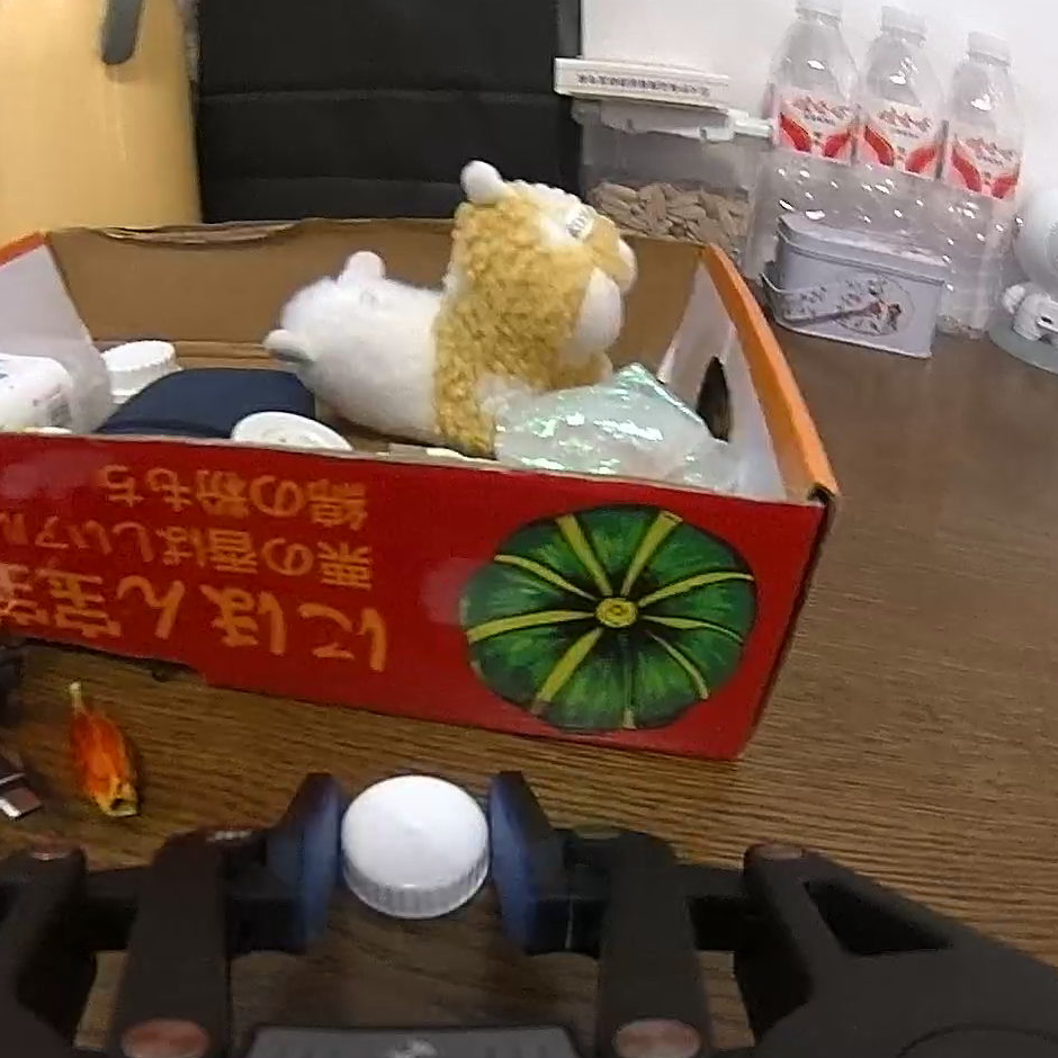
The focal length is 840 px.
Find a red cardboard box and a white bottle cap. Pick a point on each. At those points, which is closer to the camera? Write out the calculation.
Red cardboard box: pixel (616, 611), depth ≈ 16.2 cm
White bottle cap: pixel (415, 835), depth ≈ 11.7 cm
Compare the depths: 11.7 < 16.2
Closer to the camera: white bottle cap
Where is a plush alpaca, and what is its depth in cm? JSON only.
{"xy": [528, 312], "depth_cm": 23.1}
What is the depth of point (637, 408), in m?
0.204
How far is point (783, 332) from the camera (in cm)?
44.9
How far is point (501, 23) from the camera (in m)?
0.415
